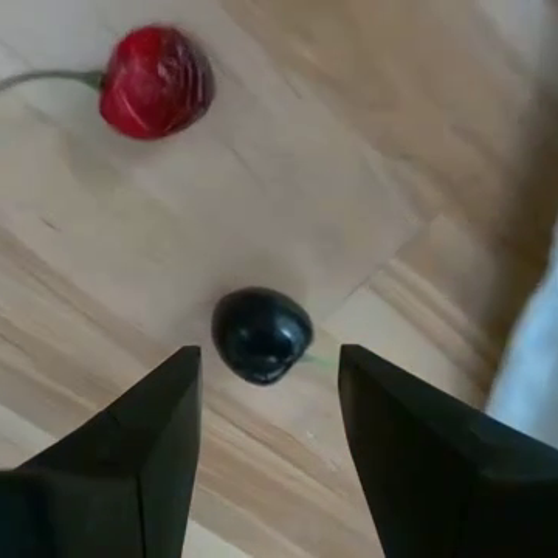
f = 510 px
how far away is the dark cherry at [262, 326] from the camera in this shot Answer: 122mm from the camera.
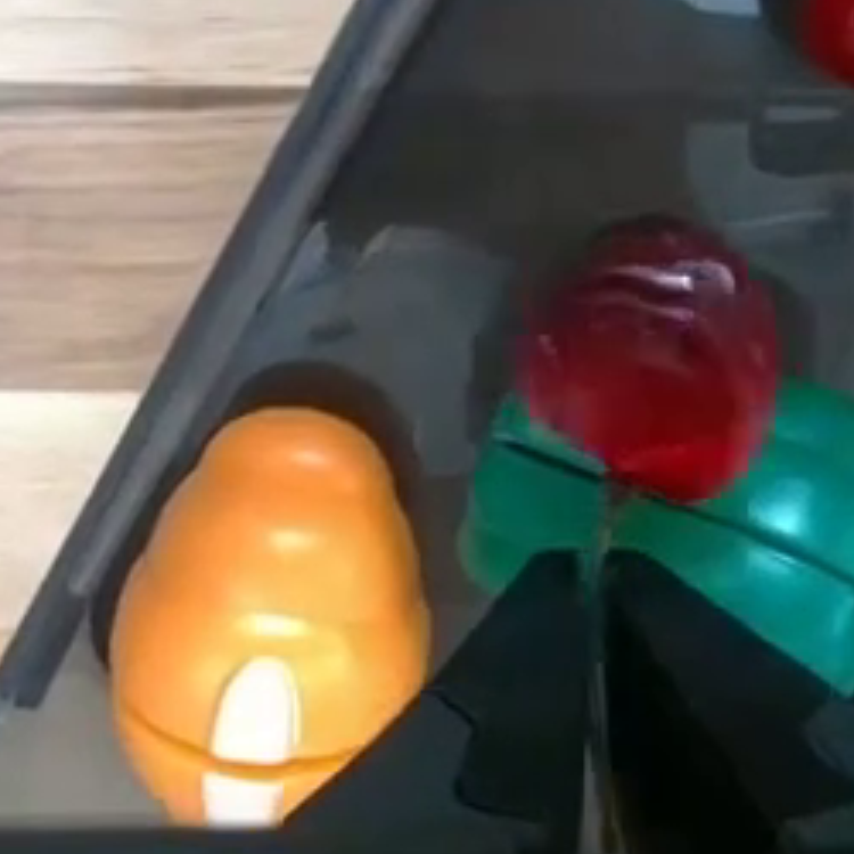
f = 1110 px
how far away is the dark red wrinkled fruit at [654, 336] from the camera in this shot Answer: 113mm from the camera.
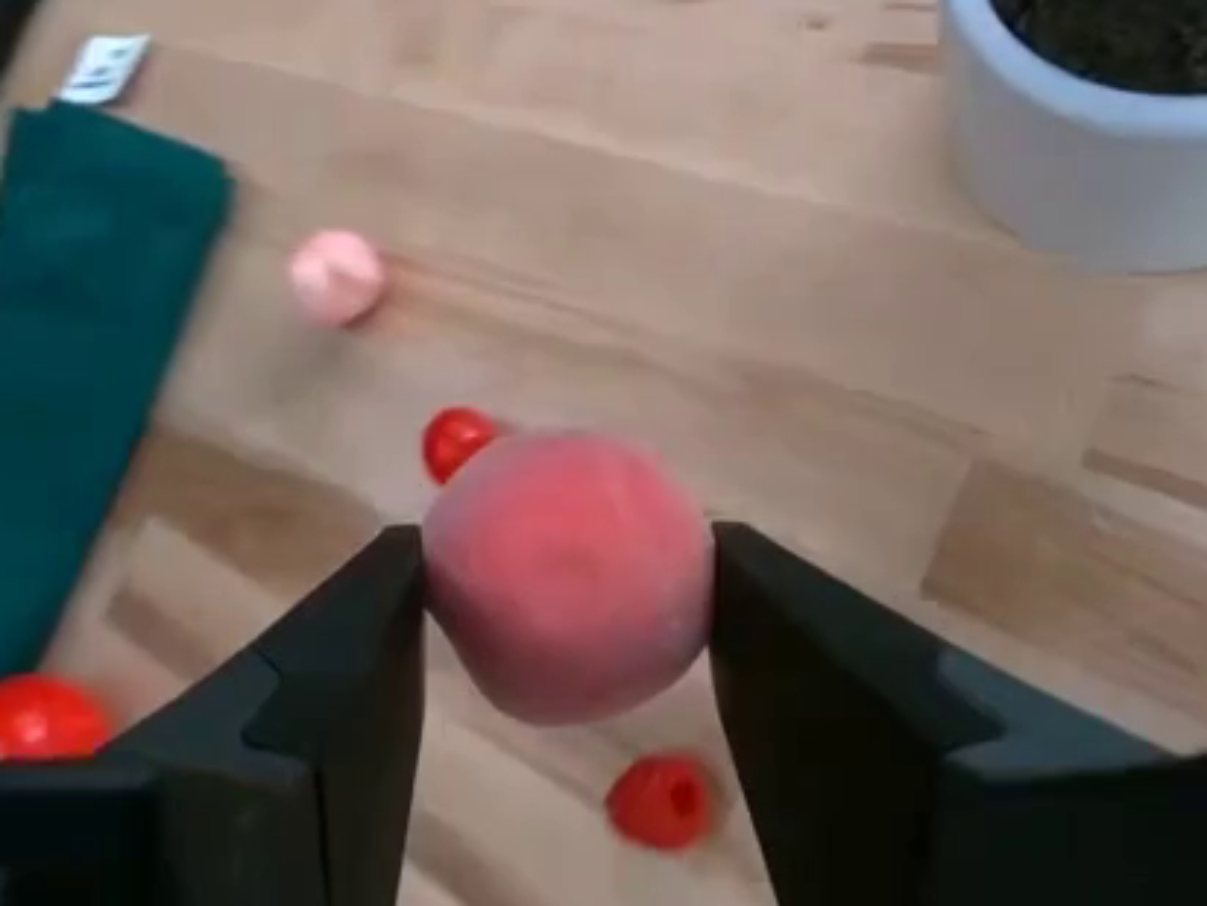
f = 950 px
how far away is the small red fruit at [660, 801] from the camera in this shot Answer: 231mm from the camera.
